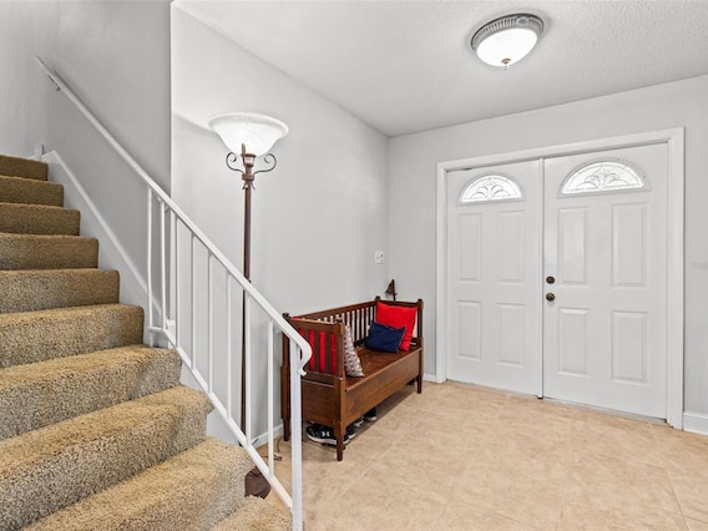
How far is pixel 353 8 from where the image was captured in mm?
2029

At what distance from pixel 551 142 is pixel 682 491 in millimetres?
2521

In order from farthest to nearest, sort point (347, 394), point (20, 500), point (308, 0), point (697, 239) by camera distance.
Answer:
point (697, 239), point (347, 394), point (308, 0), point (20, 500)

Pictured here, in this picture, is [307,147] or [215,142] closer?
[215,142]

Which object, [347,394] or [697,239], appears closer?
[347,394]

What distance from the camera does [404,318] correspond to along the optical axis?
3.40 metres

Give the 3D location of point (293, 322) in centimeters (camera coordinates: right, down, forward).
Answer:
(-39, 36, 250)

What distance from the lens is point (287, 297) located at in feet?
8.88

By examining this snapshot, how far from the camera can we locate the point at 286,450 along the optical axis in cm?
239

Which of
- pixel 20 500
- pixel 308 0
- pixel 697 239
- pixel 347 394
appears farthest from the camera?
pixel 697 239

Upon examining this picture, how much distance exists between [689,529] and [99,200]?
3.42m

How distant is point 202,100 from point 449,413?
108 inches

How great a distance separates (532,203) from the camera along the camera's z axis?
346cm

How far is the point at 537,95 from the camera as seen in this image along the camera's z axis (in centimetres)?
311

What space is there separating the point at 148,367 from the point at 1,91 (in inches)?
117

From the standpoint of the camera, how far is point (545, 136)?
11.0 feet

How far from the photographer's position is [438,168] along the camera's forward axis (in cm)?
381

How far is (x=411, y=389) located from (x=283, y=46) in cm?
290

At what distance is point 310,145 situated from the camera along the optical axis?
9.67ft

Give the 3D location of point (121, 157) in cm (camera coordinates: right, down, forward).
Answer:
(-131, -61, 213)

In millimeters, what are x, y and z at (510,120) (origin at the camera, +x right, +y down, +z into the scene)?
(1368, -1278, 3503)

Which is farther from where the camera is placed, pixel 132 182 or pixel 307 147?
pixel 307 147

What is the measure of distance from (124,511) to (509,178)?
3540 mm
